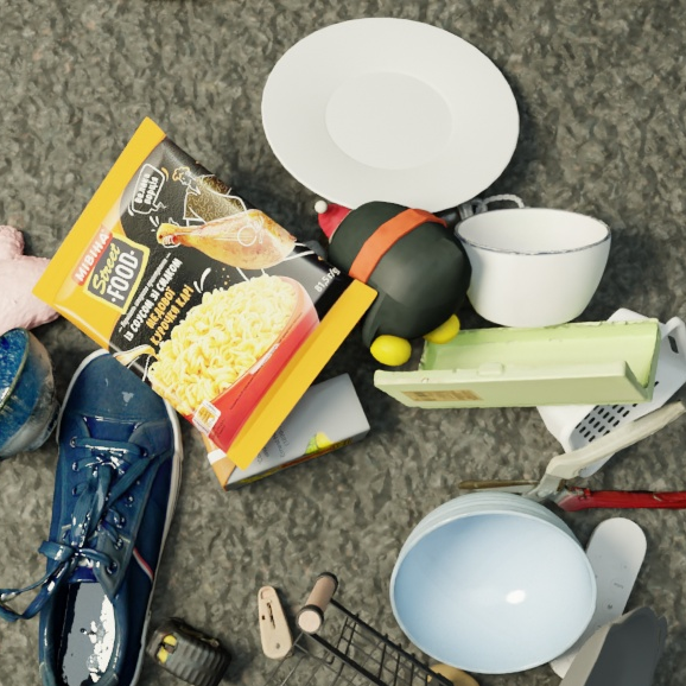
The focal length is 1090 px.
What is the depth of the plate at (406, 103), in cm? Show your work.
Opposite edges: (260, 115), (519, 115)
Actual size ≈ 21.2 cm
Size in the image = 519 - 260 = 259 px
Depth = focal length × actual size / size in the image = 1090 × 21.2 / 259 = 89.2 cm
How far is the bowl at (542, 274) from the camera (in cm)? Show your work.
Opposite edges: (456, 234), (610, 234)
Actual size ≈ 11.8 cm
Size in the image = 610 - 456 = 154 px
Depth = focal length × actual size / size in the image = 1090 × 11.8 / 154 = 83.5 cm
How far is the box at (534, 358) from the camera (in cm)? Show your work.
Opposite edges: (375, 372), (657, 363)
Actual size ≈ 21.0 cm
Size in the image = √((657 - 375)² + (372 - 363)²) = 282 px
Depth = focal length × actual size / size in the image = 1090 × 21.0 / 282 = 81.2 cm
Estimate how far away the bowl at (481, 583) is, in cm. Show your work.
Opposite edges: (390, 584), (596, 584)
Actual size ≈ 15.8 cm
Size in the image = 596 - 390 = 206 px
Depth = focal length × actual size / size in the image = 1090 × 15.8 / 206 = 83.6 cm
